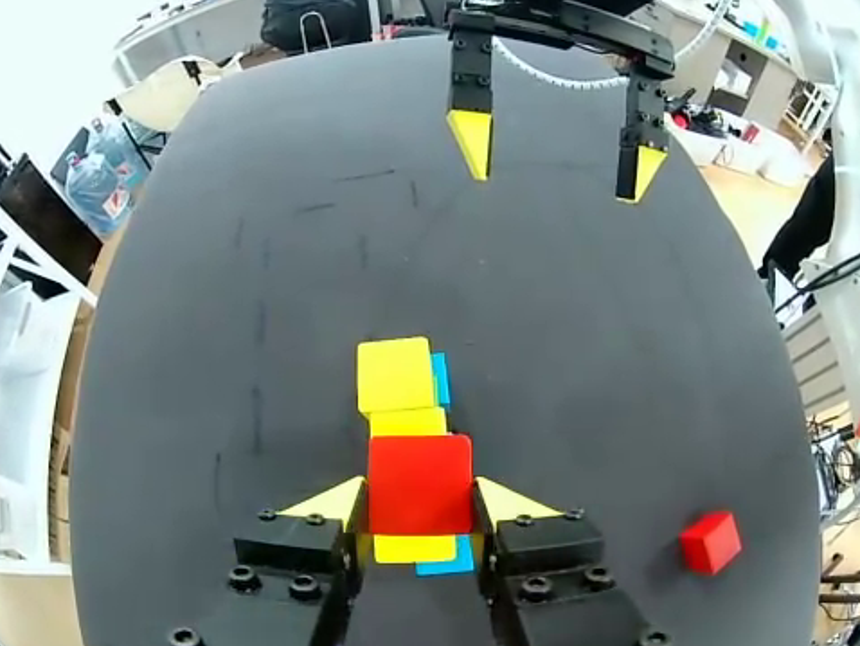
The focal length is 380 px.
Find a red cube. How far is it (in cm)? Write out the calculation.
Position in the image: (420, 481)
Edge pixels: (367, 488), (472, 485)
Size in the image = √((472 − 367)² + (488 − 485)²) = 105 px
Physical size ≈ 3.0 cm
Distance from the camera = focal length × physical size / size in the image = 380 × 3.0 / 105 = 10.9 cm
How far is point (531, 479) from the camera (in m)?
0.215
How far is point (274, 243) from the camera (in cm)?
30.3
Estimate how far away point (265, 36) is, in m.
1.245
